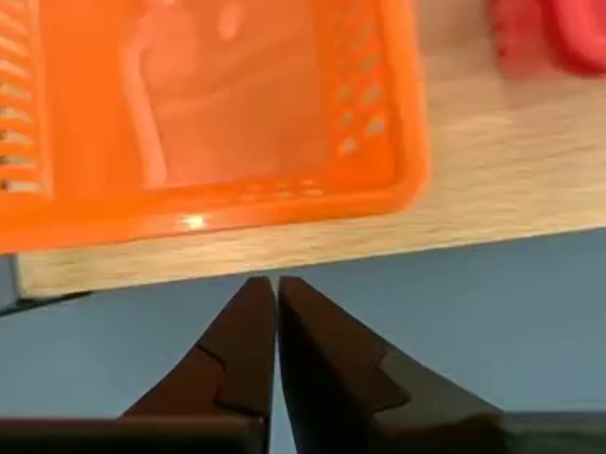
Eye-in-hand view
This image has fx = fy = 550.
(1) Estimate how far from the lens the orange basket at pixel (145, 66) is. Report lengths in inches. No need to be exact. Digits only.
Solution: 7
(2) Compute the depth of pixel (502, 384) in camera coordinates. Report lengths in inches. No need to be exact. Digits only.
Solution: 8
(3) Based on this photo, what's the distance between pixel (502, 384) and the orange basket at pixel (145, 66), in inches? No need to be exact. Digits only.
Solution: 6
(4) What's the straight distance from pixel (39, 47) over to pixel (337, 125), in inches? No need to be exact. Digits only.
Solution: 4
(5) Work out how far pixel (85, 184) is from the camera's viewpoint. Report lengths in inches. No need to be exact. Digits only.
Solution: 7
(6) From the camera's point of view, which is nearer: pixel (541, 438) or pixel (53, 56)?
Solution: pixel (541, 438)
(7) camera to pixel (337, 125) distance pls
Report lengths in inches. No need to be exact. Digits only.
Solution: 7
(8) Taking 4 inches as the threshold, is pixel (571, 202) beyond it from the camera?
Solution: Yes
